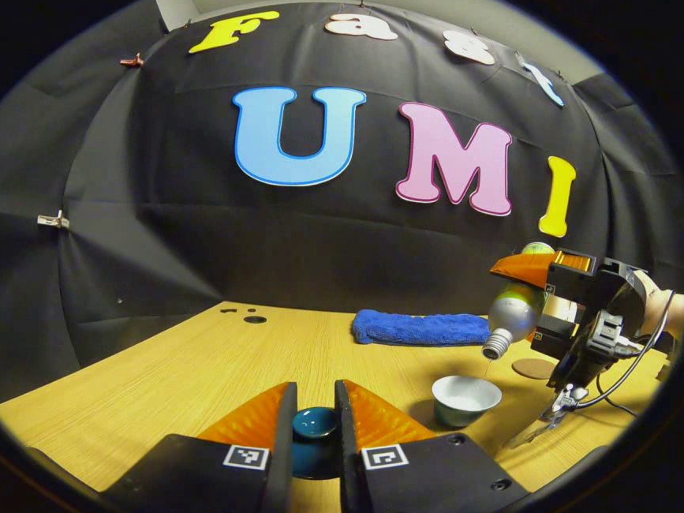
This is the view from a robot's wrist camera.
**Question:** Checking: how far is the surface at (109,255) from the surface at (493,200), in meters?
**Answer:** 1.058 m

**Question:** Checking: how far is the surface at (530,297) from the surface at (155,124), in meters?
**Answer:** 0.907 m

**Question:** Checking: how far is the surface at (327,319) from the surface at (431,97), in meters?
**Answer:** 0.782 m

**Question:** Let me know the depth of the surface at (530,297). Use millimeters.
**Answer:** 225 mm

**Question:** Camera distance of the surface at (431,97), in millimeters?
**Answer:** 566 mm

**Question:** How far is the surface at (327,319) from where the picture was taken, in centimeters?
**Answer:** 65.9 cm

